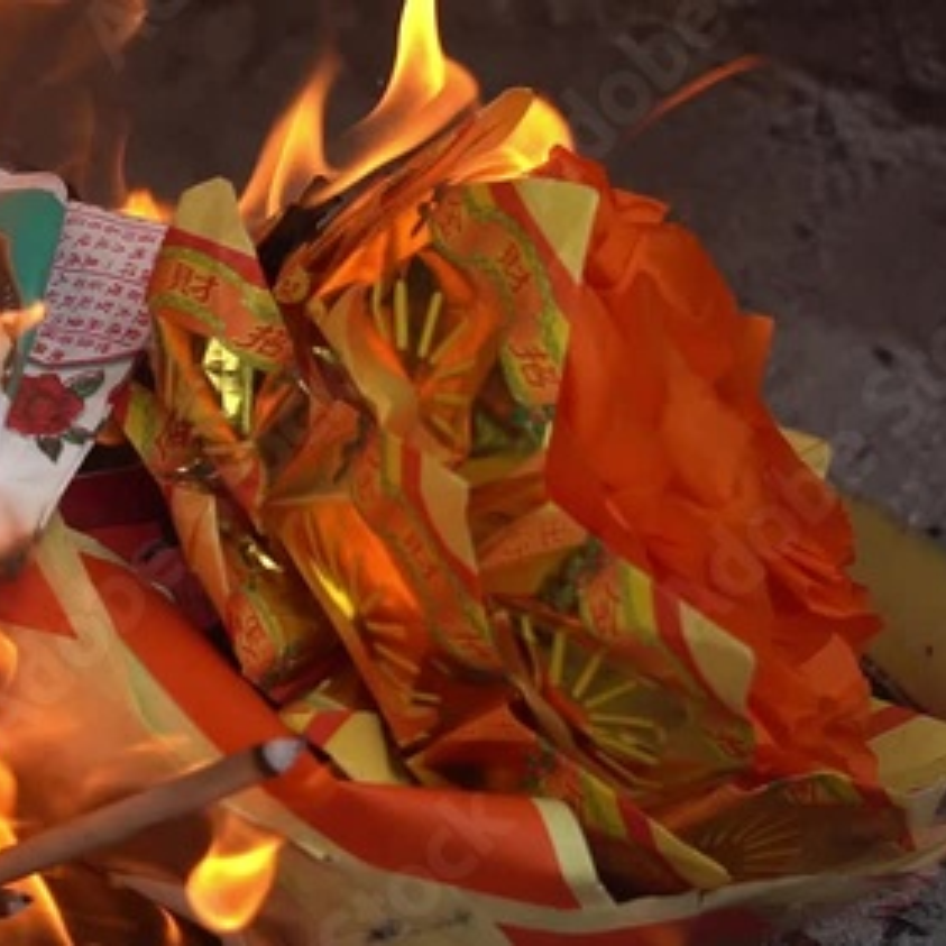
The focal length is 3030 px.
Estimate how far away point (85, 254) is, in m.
0.98
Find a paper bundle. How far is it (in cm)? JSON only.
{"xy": [526, 516], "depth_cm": 84.7}
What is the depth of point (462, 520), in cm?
84.0
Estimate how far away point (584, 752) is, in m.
0.88
